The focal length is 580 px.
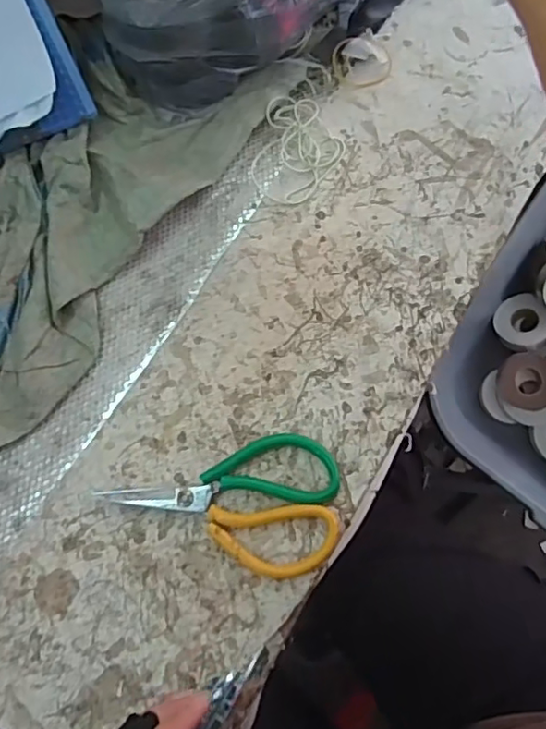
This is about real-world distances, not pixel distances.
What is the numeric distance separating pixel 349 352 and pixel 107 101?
35.9cm

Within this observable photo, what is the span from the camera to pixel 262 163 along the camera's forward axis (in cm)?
56.8

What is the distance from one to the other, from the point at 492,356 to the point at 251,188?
508mm

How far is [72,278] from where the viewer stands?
54.4 centimetres

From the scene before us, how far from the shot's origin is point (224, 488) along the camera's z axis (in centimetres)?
49.3

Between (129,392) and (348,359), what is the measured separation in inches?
7.63

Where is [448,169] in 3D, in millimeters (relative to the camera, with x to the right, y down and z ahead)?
(174, -193, 541)

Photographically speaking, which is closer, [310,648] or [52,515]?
[52,515]

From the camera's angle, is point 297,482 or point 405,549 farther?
point 405,549

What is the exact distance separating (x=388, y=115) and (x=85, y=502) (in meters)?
0.461

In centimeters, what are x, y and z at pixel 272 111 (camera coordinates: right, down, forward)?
(-0.1, -26.1, 57.0)

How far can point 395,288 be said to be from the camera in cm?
51.8

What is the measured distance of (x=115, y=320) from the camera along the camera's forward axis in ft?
1.794

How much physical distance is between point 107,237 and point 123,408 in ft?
0.541

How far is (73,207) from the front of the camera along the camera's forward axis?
21.88 inches

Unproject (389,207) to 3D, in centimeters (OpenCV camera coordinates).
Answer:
(11.3, -15.3, 54.1)

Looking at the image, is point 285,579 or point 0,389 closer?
point 285,579

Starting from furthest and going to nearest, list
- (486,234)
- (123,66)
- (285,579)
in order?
(123,66) > (486,234) > (285,579)

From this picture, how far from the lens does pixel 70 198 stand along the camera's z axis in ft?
1.823

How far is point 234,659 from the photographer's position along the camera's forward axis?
46.3 centimetres

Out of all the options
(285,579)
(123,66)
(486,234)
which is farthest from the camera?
(123,66)

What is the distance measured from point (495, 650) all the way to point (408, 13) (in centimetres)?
65.7

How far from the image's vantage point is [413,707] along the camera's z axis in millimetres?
575
